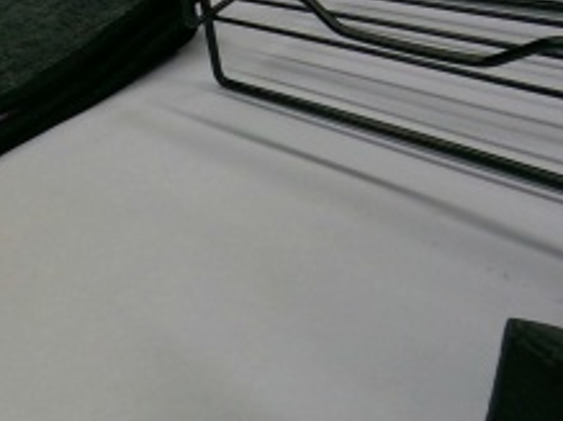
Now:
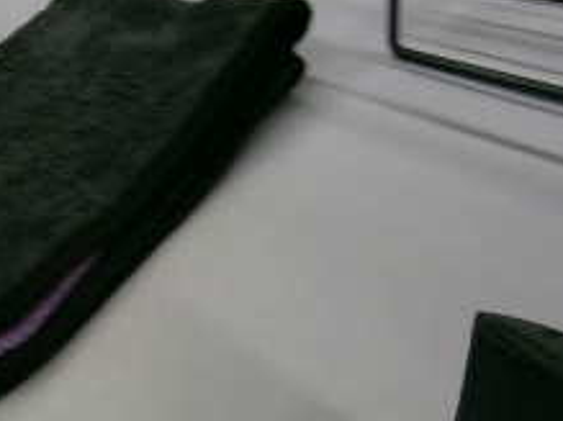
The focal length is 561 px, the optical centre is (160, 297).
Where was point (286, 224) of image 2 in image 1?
[116, 219]
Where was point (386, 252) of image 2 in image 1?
[190, 238]
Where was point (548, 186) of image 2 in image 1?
[319, 184]
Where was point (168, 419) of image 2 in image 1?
out of view
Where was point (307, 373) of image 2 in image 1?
[113, 333]
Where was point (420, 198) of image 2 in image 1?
[223, 196]
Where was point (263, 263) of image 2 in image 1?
[93, 250]
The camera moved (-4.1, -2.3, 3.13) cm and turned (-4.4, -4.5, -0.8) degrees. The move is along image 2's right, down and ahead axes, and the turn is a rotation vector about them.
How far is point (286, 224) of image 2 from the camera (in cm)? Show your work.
In image 1: (116, 219)
Lens distortion: small
Without the rotation = (116, 219) rotated by (4.4, 4.5, 0.8) degrees = (161, 175)
Disparity in x = 161 − 286 = -125 px
Pixels from centre = 161 − 160 = 1 px
Depth = (focal length × move right − pixels from centre × move ahead) ÷ disparity = (561 × (-4.1) − 1 × 3.13) ÷ (-125) = (-2300.1 − 3.13) ÷ (-125) = -2303.23 ÷ (-125) = 18.4 cm
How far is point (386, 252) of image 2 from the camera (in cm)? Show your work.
In image 1: (190, 238)
Lens distortion: small
Without the rotation = (190, 238) rotated by (4.4, 4.5, 0.8) degrees = (236, 194)
Disparity in x = 236 − 386 = -150 px
Pixels from centre = 236 − 160 = 76 px
Depth = (focal length × move right − pixels from centre × move ahead) ÷ disparity = (561 × (-4.1) − 76 × 3.13) ÷ (-150) = (-2300.1 − 237.88) ÷ (-150) = -2537.98 ÷ (-150) = 16.9 cm
